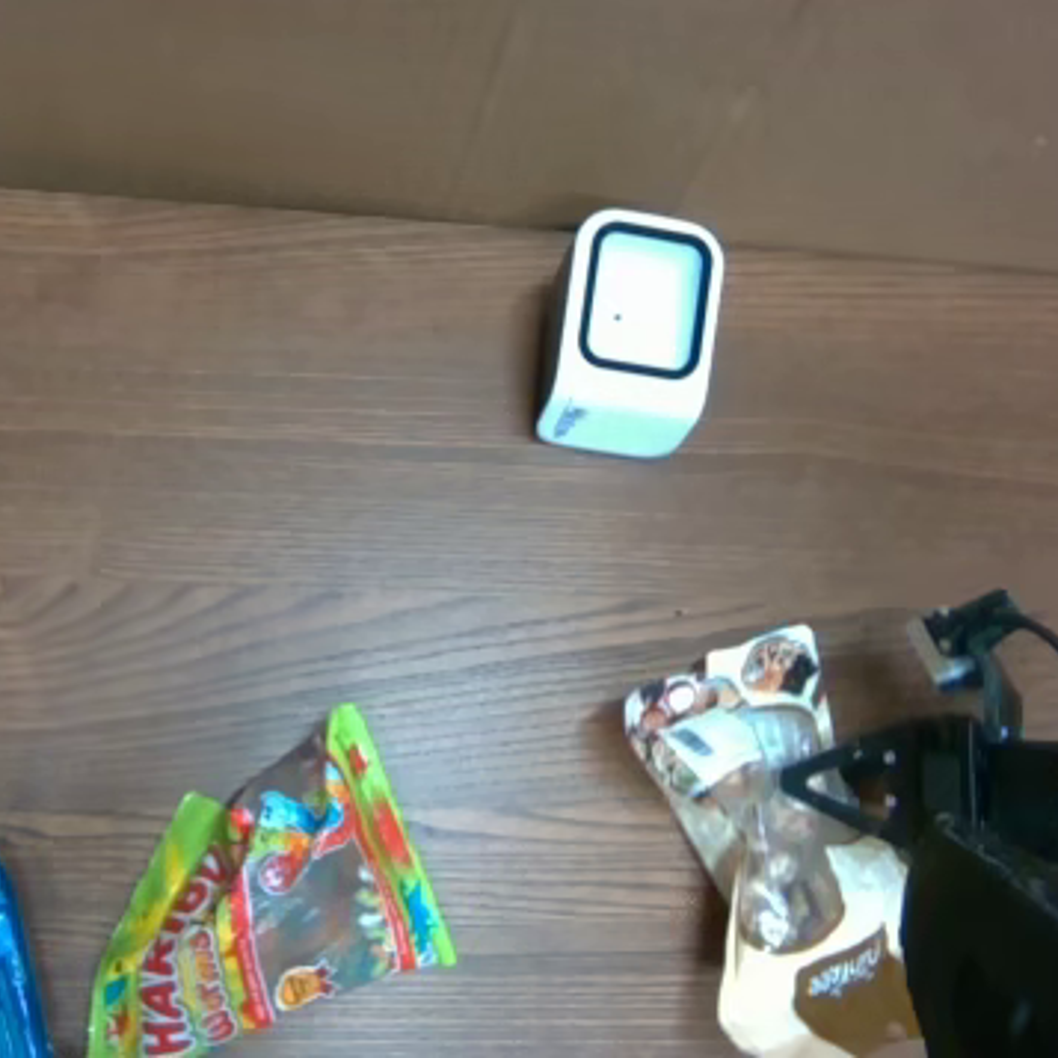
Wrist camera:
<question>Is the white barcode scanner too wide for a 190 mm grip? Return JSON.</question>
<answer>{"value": false}</answer>
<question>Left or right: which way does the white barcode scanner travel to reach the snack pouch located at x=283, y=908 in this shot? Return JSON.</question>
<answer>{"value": "left"}</answer>
